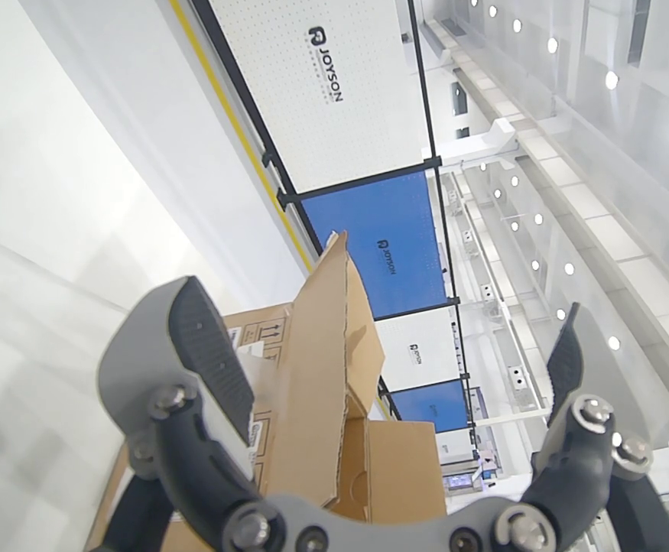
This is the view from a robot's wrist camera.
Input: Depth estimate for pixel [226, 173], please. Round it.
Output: The camera is 209 centimeters from pixel [226, 173].
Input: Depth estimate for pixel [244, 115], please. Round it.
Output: The camera is 245 centimeters from pixel [244, 115].
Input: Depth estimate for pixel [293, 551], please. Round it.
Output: The camera is 6 centimeters from pixel [293, 551].
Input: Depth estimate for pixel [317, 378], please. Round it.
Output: The camera is 27 centimeters from pixel [317, 378].
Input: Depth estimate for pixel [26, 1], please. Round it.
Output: The camera is 110 centimeters from pixel [26, 1].
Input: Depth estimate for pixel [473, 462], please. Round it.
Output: The camera is 551 centimeters from pixel [473, 462].
